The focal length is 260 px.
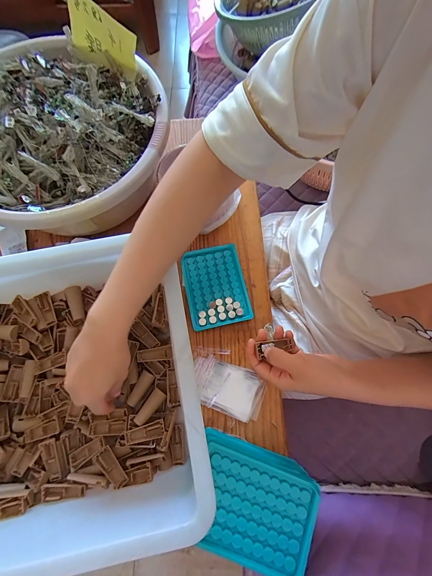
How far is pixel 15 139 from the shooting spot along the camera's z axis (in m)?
0.362

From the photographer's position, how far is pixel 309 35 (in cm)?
18.9

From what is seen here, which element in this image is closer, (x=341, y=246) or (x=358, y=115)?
(x=358, y=115)

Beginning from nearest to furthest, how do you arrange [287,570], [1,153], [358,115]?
1. [358,115]
2. [287,570]
3. [1,153]

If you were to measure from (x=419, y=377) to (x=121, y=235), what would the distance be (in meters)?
0.385

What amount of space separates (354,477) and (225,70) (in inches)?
37.28

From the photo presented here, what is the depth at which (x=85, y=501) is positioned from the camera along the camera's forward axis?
1.025 ft

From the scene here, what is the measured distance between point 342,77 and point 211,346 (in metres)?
0.342

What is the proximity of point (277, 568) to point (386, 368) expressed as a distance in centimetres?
24.1

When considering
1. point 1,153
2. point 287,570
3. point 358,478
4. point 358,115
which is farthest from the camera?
point 358,478

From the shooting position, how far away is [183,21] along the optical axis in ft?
4.706

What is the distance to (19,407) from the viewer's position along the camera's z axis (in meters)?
0.364

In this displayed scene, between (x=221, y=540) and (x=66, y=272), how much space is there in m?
0.358

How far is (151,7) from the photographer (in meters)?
1.347

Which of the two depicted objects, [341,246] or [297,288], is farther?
[297,288]

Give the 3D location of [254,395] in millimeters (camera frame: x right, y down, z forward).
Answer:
(56, 158, 382)

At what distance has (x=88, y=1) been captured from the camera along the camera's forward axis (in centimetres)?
35.9

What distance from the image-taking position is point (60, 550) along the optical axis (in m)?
0.237

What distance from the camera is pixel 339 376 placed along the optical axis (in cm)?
29.2

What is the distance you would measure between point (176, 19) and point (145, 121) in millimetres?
1601

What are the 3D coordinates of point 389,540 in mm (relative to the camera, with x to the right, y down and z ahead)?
(215, 313, 323)

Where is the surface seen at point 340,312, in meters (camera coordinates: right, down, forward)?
(0.173, 0.034, 0.362)

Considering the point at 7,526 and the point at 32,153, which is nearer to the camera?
the point at 7,526
